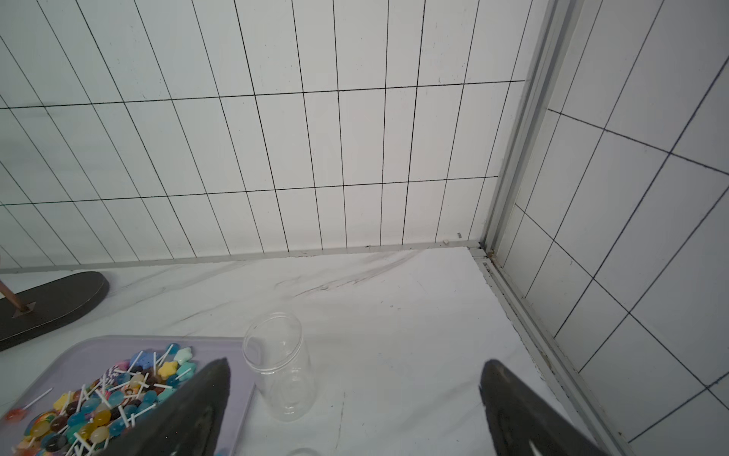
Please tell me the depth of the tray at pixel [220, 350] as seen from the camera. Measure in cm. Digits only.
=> 39.2
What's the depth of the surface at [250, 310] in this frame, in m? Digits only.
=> 0.454
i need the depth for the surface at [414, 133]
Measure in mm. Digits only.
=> 462
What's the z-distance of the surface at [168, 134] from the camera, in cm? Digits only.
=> 43.4
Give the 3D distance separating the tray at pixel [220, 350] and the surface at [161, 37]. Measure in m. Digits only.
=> 0.442
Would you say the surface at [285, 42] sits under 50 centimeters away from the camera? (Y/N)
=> Y
